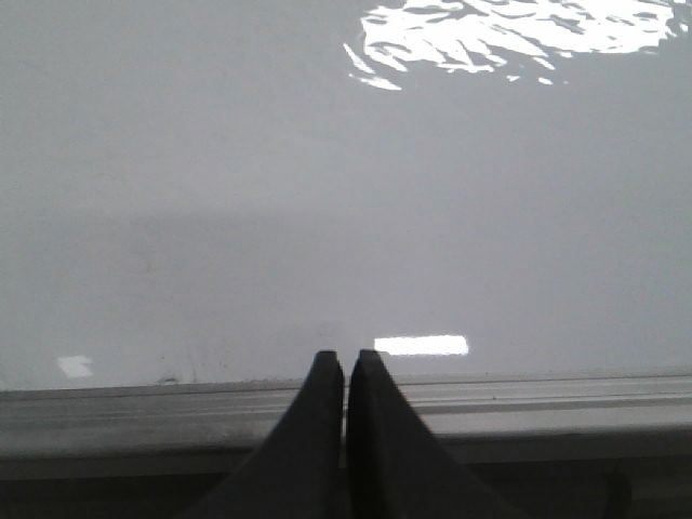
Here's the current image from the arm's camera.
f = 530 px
Q: distance from camera to the point at (165, 129)? Reply in plain English.
A: Measured from the camera, the point at (165, 129) is 185 millimetres away.
Q: How far away from the viewer does the point at (647, 416) sit? Reply in plain English.
A: The distance between the camera and the point at (647, 416) comes out to 163 millimetres.
Q: distance camera the point at (98, 443)
Reply in plain English.
A: Measured from the camera, the point at (98, 443) is 158 millimetres away.
Q: Say how far the point at (647, 416) is from the point at (463, 155). Reply in plain English.
A: Going straight from the point at (647, 416) to the point at (463, 155) covers 99 millimetres.
Q: Please report the distance between the lens and the point at (478, 318). Reply in plain English.
A: The estimated depth of the point at (478, 318) from the camera is 177 millimetres.
Q: From this vantage point, how far off is the point at (588, 150)? Reply in plain English.
A: The camera sees the point at (588, 150) at a depth of 182 millimetres.
Q: Depth reading at the point at (171, 423)? Reply in plain English.
A: The point at (171, 423) is at a depth of 163 millimetres.
